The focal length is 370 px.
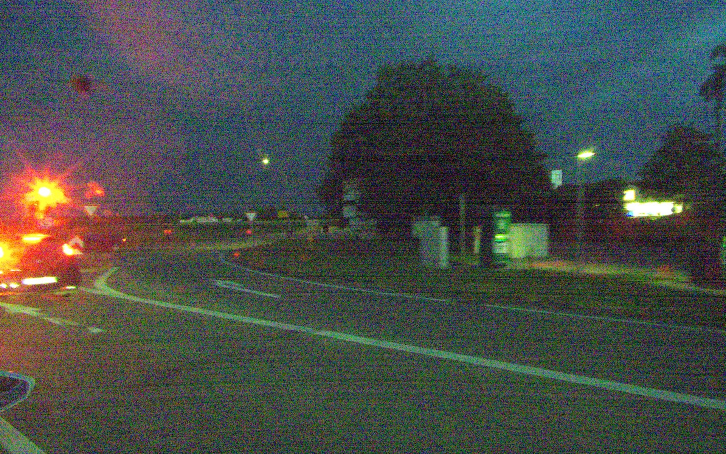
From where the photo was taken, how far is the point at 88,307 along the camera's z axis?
7658mm

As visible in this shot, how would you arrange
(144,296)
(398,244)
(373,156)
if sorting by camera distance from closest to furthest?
(144,296)
(398,244)
(373,156)

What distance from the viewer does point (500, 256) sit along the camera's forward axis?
14.1 m

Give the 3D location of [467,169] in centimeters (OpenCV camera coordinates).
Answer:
(719, -428, 2575)

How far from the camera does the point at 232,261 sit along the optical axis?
63.5 ft

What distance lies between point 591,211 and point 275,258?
2639 cm

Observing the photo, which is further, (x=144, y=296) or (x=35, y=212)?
(x=35, y=212)

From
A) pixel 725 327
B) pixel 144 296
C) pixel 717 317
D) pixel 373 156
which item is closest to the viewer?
pixel 725 327

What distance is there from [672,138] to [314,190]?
33.9 meters

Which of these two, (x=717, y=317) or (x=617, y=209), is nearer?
(x=717, y=317)

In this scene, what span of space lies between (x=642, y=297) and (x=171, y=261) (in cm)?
1935

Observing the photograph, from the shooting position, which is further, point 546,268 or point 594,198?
point 594,198

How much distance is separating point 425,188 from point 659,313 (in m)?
18.4

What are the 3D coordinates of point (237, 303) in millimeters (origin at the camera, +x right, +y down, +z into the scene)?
(-2805, 1480, 8271)

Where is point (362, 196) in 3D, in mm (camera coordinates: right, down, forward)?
(-107, -2938, 30196)

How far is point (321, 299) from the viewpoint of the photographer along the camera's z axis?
344 inches

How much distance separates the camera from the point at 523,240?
19.9 m

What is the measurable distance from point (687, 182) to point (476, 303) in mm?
36356

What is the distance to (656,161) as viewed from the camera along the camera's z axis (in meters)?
36.7

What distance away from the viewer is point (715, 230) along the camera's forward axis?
9167 mm

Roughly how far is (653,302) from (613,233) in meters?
25.2

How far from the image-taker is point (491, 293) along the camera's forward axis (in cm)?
885

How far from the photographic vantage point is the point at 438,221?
2417cm
